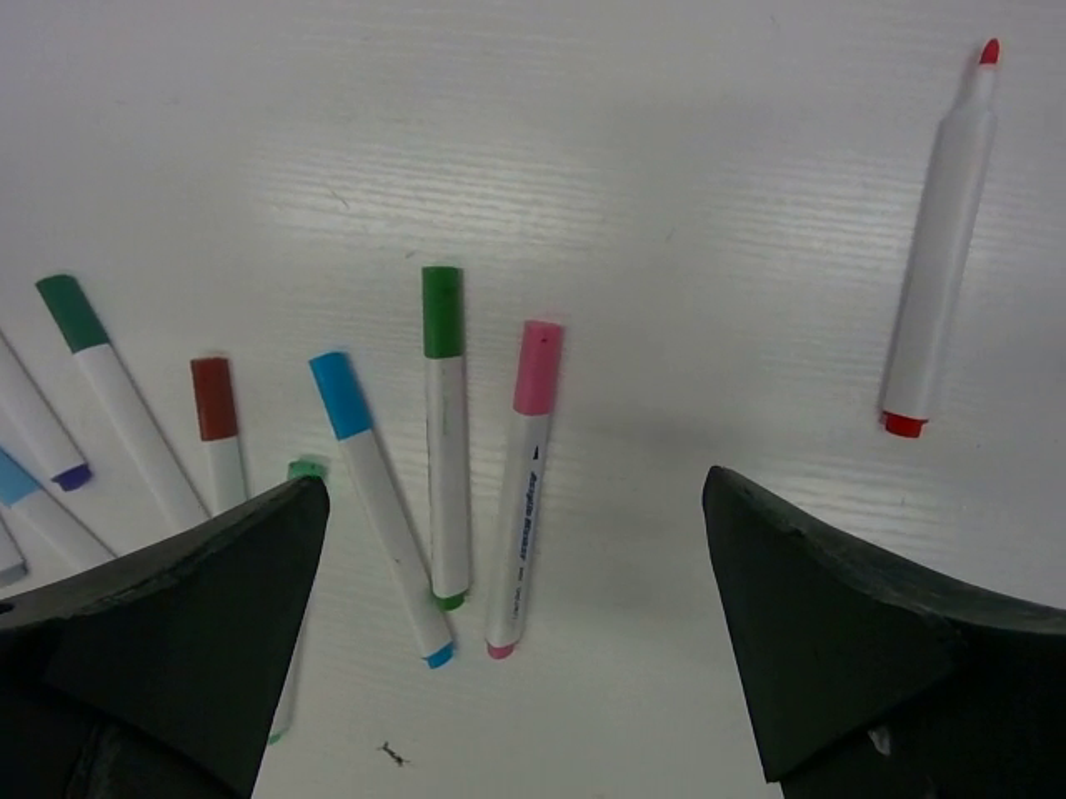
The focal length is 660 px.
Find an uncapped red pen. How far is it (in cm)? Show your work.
Position in the image: (936, 250)
Edge pixels: (897, 434), (986, 43)
Size in the image = √((986 - 897)² + (434 - 43)²) = 401 px
True size ≈ 11.5 cm
Depth = focal length · true size / size in the image = 660 · 11.5 / 401 = 18.9 cm
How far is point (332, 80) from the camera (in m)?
0.220
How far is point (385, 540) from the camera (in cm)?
24.3
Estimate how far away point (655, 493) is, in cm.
22.6
